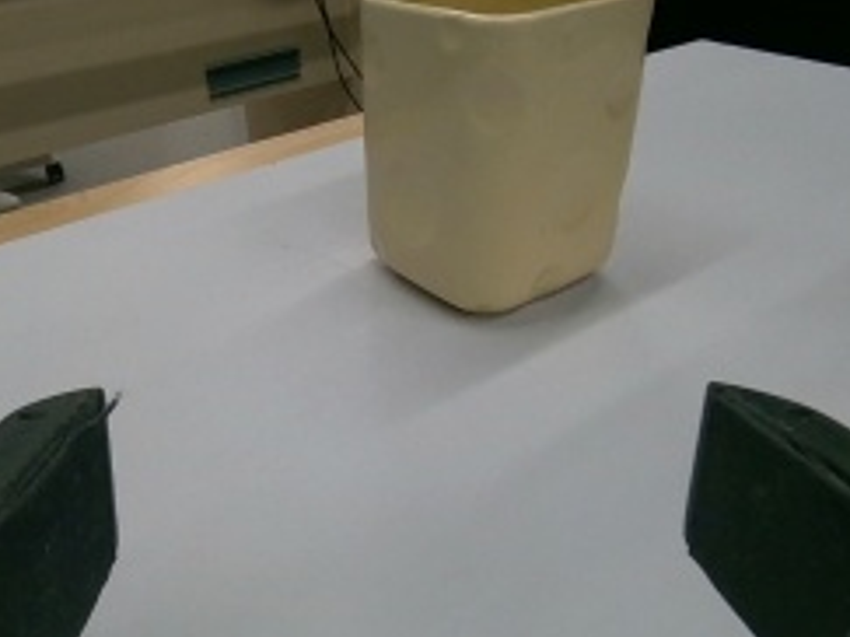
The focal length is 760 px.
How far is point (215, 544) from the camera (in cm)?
21.5
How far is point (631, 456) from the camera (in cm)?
23.1
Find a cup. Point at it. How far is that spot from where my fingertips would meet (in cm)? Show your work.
Where the fingertips would meet: pixel (387, 435), depth: about 11.4 cm
Cup: pixel (505, 47), depth: about 23.1 cm
Forward = object depth - fingertip depth = 23.1 - 11.4 = 11.7 cm
Right of the fingertips: about 4.6 cm
Down from the fingertips: about -11.1 cm
Straight-line distance = sqrt(forward^2 + right^2 + down^2) = sqrt(11.7^2 + 4.6^2 + (-11.1)^2) = 16.8 cm
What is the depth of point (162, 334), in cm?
30.6
